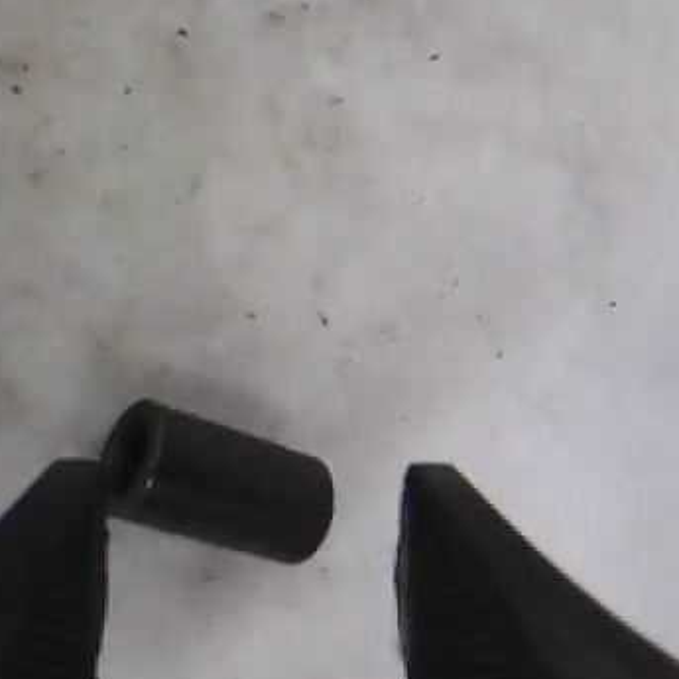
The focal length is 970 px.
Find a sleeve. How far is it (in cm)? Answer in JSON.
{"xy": [221, 483], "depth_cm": 14.4}
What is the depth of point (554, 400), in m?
0.20
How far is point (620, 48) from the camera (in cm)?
20.9
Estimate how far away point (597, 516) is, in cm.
20.6
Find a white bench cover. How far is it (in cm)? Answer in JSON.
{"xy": [239, 61], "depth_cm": 16.2}
